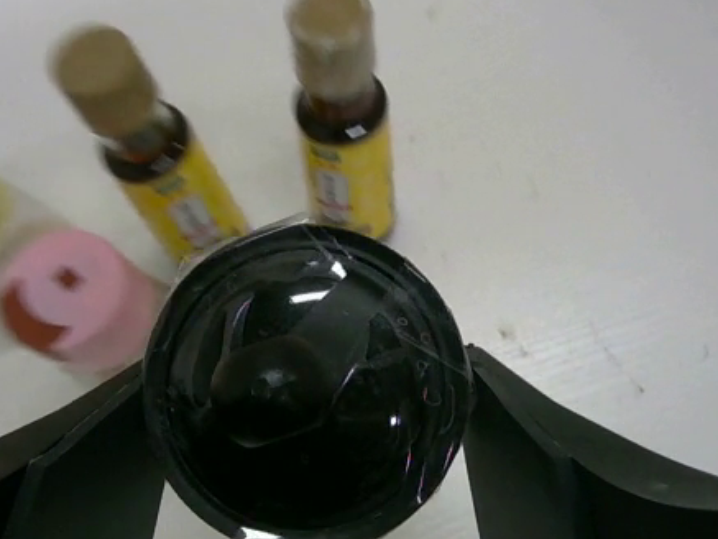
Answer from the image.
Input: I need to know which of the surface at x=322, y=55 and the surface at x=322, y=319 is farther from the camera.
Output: the surface at x=322, y=55
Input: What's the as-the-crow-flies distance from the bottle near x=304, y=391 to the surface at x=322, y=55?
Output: 13.8 cm
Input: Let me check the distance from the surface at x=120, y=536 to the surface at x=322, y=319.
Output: 5.0 cm
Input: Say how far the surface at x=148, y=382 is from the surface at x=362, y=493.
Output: 4.0 cm
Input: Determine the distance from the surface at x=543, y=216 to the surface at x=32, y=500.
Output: 30.5 cm
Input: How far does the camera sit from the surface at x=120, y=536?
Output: 10.6 cm
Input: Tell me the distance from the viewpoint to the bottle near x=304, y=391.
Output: 9.9 cm
